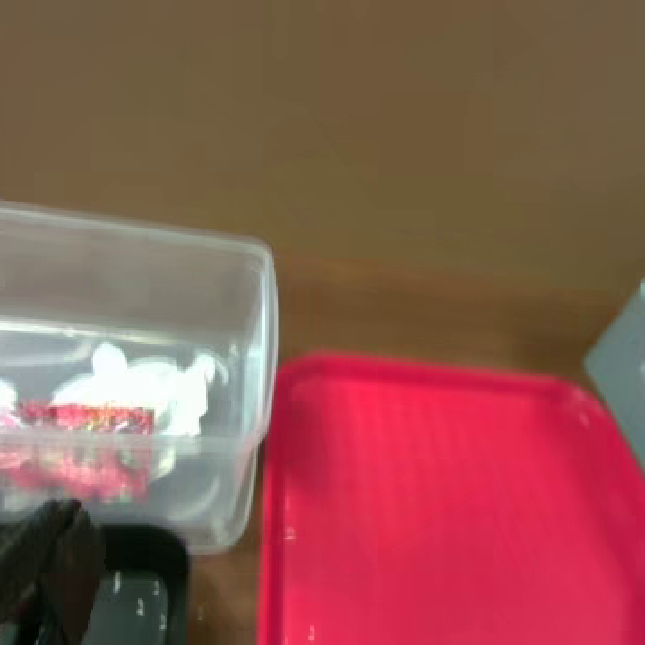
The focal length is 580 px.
[request] From the fingertips, how far forward (along the gripper axis) is the red tray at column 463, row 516?
[reply] 9.4 in.
[request] Which side of the fingers is the red tray on, and how far over?
[reply] Right by 2.3 in.
